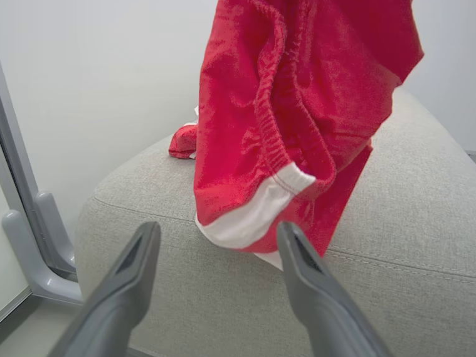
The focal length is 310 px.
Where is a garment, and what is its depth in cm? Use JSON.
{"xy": [313, 53], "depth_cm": 20.8}
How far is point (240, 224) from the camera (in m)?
0.213
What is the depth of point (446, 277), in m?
0.256
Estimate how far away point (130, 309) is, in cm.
7.8
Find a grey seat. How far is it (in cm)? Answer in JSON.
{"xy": [433, 258], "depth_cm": 26.5}
